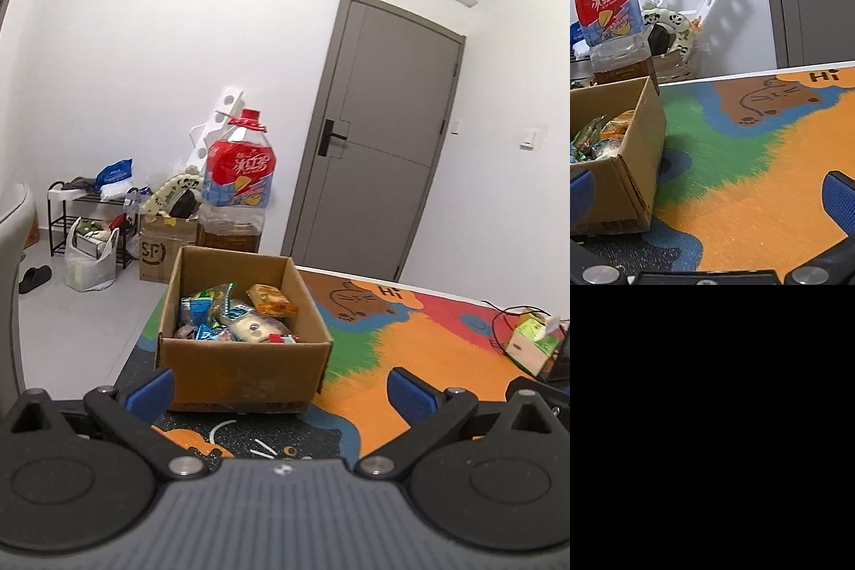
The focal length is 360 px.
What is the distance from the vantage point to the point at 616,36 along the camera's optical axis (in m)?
0.539

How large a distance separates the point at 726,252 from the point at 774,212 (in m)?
0.069

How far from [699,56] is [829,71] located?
4.693 feet

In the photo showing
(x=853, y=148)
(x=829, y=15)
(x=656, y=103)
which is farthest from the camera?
(x=829, y=15)

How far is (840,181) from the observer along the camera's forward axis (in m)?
0.118

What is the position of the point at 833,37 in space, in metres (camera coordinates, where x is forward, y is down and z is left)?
(1.929, -0.590, -0.711)

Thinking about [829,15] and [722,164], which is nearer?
[722,164]

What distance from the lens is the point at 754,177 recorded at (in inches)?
16.35

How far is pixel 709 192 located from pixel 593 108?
213 mm

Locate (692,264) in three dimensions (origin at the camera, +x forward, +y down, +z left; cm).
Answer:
(32.3, 11.6, 1.8)

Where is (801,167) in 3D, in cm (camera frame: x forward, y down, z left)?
(41.4, 3.1, -10.5)

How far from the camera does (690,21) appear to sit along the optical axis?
5.902 feet

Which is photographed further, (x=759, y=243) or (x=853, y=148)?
(x=853, y=148)

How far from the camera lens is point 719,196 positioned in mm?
401

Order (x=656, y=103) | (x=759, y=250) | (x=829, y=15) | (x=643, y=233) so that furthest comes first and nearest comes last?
(x=829, y=15)
(x=656, y=103)
(x=643, y=233)
(x=759, y=250)

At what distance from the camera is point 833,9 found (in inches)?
72.17

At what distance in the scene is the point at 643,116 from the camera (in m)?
0.402

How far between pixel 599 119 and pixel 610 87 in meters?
0.048

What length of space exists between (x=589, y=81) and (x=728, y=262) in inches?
74.55

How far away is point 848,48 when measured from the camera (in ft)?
6.403

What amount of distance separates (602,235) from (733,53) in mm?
1824

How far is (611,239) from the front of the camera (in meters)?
0.363

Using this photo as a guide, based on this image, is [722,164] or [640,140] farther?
[722,164]
